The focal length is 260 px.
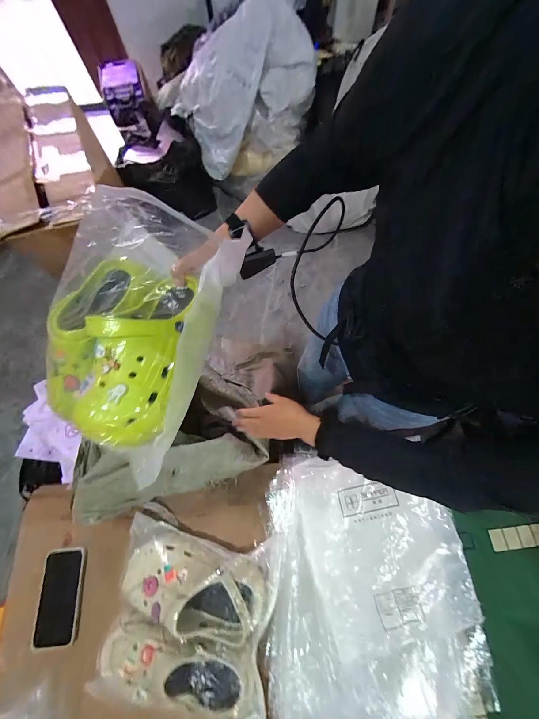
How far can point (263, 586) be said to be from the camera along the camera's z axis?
0.47m

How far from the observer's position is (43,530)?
0.56 meters

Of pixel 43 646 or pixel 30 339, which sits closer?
pixel 43 646

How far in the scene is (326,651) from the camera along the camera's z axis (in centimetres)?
44.7

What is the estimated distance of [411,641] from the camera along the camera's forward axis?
0.45 meters

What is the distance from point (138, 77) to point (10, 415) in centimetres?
173.1

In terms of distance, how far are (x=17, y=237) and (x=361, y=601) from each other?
1.34 m

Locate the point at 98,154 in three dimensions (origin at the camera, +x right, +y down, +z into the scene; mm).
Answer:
(-689, -822, 1037)

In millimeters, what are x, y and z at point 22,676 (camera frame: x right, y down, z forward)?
(-438, 562, 458)

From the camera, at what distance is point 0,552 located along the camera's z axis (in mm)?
1149

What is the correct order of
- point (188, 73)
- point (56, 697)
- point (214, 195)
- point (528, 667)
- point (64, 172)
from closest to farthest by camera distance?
1. point (56, 697)
2. point (528, 667)
3. point (64, 172)
4. point (188, 73)
5. point (214, 195)

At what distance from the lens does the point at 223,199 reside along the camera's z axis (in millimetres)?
1473

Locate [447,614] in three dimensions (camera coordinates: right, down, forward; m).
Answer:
(0.321, 0.459, 0.464)

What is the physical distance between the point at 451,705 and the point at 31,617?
2.511 feet

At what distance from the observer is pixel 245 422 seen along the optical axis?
1.712 feet

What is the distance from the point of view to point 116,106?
1.24 m

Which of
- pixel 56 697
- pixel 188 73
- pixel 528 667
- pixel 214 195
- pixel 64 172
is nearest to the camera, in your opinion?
pixel 56 697

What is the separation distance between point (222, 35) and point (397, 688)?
2061 millimetres

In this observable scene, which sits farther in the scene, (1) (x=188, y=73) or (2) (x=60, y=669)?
(1) (x=188, y=73)

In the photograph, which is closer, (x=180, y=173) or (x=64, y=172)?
(x=64, y=172)

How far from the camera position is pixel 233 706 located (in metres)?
0.40

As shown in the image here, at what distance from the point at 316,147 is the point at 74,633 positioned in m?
0.92

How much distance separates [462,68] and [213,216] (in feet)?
4.99
